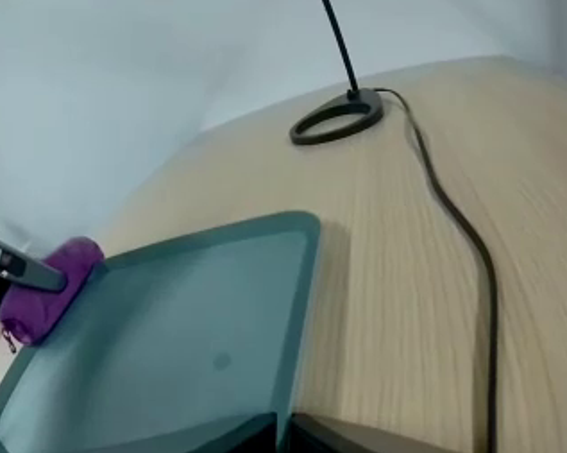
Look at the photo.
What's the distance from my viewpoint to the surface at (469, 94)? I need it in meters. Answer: 0.341 meters
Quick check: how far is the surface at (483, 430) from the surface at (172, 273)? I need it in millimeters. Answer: 240 millimeters
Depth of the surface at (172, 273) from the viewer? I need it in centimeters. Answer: 23.0 centimeters
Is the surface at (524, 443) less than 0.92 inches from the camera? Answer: no
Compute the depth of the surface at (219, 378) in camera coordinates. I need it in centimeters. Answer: 13.0 centimeters
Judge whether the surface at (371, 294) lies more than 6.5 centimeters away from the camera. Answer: yes
